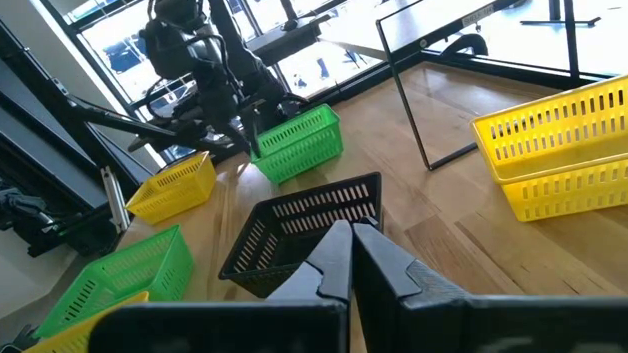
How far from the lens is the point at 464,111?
47.0 cm

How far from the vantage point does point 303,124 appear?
1.977 ft

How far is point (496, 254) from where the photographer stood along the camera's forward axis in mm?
253

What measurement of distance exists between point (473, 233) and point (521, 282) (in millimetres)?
61

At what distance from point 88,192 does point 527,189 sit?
2.991m

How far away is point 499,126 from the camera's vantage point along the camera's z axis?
12.66 inches

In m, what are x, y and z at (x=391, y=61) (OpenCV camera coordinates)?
(0.079, -0.117, 0.327)

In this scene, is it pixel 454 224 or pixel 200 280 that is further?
pixel 200 280

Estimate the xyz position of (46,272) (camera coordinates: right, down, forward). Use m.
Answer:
(-2.145, 0.770, 2.622)

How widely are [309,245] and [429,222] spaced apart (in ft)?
0.432

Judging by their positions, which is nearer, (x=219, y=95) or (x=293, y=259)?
(x=293, y=259)

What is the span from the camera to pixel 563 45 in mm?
447

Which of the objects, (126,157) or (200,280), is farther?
(126,157)

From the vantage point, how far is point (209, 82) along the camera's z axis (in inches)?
19.18

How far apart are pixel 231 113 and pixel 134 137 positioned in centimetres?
43.3

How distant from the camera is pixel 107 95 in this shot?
2557mm

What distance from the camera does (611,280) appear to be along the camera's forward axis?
20.1cm

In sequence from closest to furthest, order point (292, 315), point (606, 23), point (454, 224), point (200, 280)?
point (292, 315), point (454, 224), point (200, 280), point (606, 23)

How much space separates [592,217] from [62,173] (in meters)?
2.967

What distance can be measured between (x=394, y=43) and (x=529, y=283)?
0.820 ft

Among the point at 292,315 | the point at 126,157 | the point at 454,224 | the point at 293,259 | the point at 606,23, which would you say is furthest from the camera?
the point at 126,157

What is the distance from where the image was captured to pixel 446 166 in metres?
0.381

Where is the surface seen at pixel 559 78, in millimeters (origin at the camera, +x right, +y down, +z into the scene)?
(312, -125, 400)
